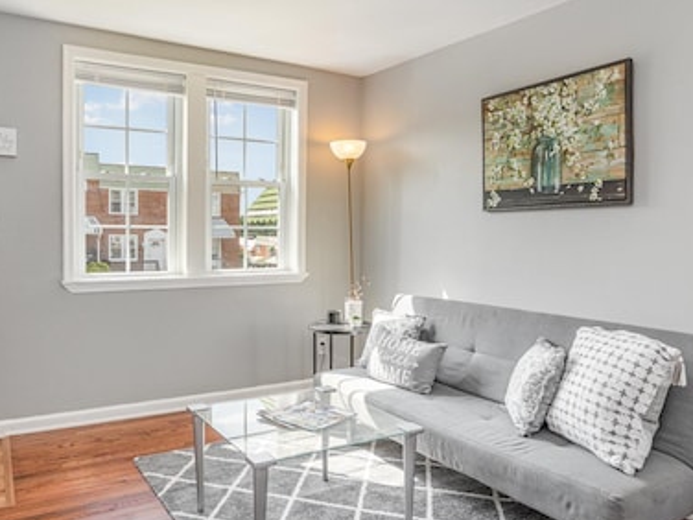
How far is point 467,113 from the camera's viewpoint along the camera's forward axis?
358 cm

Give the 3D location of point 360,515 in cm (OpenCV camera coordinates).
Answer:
(5, 104, 247)

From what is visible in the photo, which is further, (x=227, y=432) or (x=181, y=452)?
(x=181, y=452)

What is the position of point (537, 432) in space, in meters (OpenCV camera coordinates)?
(0.77, 0.69, 2.48)

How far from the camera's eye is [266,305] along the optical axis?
4110mm

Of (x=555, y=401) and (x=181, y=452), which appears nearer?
(x=555, y=401)

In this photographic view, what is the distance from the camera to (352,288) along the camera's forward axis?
4314 millimetres

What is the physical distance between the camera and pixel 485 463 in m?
2.34

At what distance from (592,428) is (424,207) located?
77.1 inches

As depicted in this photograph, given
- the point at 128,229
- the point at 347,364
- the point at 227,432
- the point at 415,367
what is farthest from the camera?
the point at 347,364

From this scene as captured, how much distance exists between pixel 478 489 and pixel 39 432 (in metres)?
2.40

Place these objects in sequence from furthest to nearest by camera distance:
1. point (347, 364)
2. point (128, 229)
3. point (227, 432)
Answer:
point (347, 364) → point (128, 229) → point (227, 432)

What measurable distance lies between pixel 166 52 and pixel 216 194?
96 centimetres

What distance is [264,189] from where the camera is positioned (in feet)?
13.6

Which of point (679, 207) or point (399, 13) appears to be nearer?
point (679, 207)

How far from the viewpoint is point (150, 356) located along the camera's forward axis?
3673 millimetres

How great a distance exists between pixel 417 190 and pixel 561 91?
1.22 metres

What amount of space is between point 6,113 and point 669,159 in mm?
3354

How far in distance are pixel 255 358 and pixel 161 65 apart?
6.64ft

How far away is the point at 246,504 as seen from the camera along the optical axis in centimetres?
255

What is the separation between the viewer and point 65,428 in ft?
11.2

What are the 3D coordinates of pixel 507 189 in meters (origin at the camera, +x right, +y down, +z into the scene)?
(0.89, -0.40, 3.31)

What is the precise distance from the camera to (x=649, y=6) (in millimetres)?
2660
